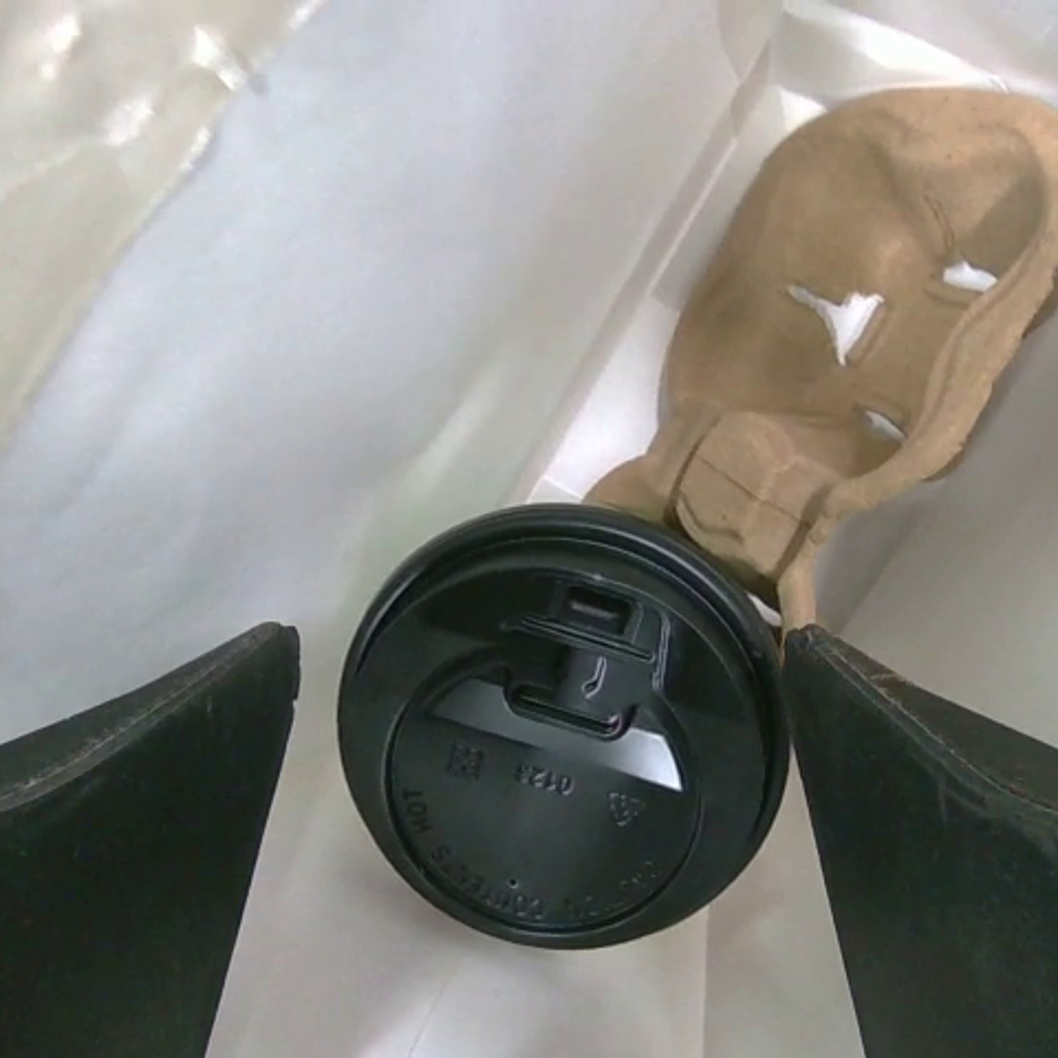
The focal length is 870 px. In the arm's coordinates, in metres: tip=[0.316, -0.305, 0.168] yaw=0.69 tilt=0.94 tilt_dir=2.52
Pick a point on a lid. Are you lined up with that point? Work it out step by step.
Lid: at (560, 715)
Going straight down, the gripper lands at: (549, 645)
Error right in the picture ≈ 0.001 m
Error up in the picture ≈ -0.013 m
Picture right, in the arm's axes = (cos(yaw), sin(yaw)) = (cos(0.69), sin(0.69)) = (0.771, 0.637)
Picture up, in the arm's axes = (-sin(yaw), cos(yaw)) = (-0.637, 0.771)
Move = error right × picture right + error up × picture up = 0.001 × (0.771, 0.637) + (-0.013) × (-0.637, 0.771) = (0.009, -0.009) m
Goal = tip + move = (0.316, -0.305) + (0.009, -0.009) = (0.325, -0.314) m
Distance to move = √(0.009² + (-0.009)²) = 0.013 m
Lined up (within 0.02 m)? 0.013 < 0.02, so yes
